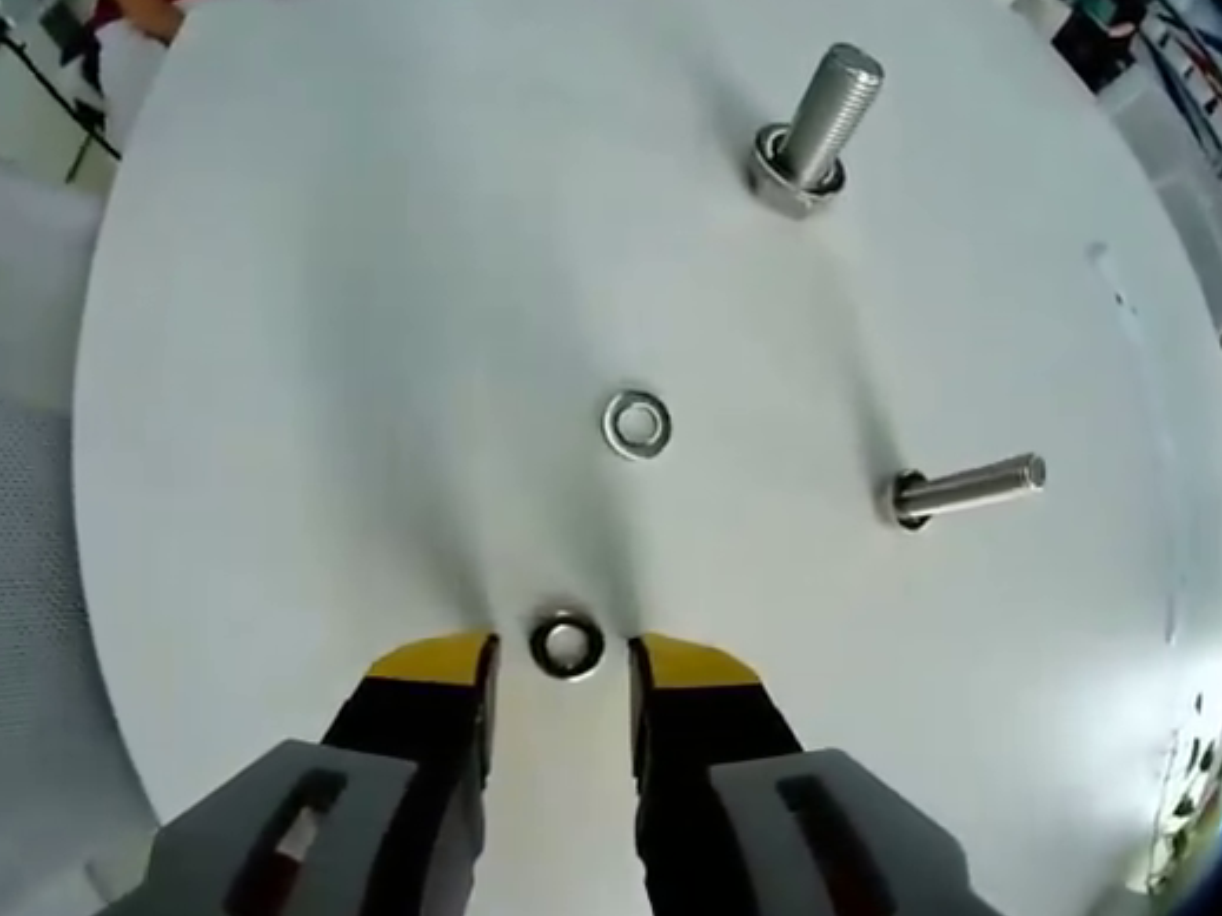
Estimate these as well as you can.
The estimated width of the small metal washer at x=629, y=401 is 2.0 centimeters.
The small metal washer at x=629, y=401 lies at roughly 14.1 centimeters from the camera.
